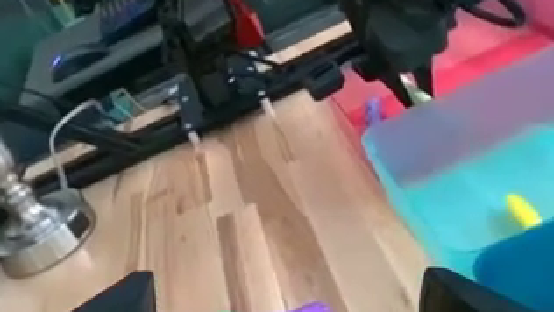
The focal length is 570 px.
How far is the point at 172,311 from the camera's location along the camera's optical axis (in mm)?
483

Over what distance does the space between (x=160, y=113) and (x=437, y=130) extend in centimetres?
52.8

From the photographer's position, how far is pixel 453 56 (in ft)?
2.184

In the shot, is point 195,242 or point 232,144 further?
point 232,144

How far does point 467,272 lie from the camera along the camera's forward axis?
0.321 metres

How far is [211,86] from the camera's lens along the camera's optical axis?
0.755 m

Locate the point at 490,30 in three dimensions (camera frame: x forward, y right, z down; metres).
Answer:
(0.664, 0.238, -0.140)

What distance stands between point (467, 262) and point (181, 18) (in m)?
0.481

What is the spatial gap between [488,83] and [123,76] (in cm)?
76.4

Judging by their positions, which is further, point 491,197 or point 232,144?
point 232,144

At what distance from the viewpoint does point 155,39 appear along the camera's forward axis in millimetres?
1099

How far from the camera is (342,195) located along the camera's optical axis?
0.534m

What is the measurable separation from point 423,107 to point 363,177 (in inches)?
3.89

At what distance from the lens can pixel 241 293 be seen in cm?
46.9

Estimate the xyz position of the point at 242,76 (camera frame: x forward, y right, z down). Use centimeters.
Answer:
(79.2, -4.8, -10.9)

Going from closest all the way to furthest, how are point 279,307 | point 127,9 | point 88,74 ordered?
1. point 279,307
2. point 88,74
3. point 127,9

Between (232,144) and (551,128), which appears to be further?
(232,144)

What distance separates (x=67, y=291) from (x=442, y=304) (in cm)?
54.6

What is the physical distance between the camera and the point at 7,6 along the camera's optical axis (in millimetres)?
2981

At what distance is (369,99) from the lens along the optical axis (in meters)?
0.622

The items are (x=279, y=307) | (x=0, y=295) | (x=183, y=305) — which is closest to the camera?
(x=279, y=307)

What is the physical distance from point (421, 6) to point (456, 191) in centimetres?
15.1

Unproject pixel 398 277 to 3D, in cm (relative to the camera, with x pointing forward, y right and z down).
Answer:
(41.8, 8.8, 9.0)
